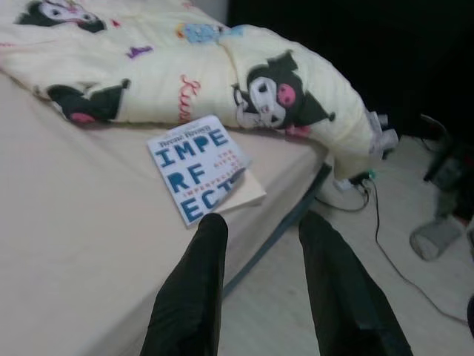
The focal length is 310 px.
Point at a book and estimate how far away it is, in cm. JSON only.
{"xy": [201, 163], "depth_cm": 53.4}
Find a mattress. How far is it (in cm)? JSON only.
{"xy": [94, 236], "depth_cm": 44.0}
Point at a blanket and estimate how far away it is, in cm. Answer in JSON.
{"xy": [111, 61], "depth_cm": 65.3}
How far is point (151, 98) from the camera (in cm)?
55.7
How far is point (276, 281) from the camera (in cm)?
90.3
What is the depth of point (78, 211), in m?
0.462
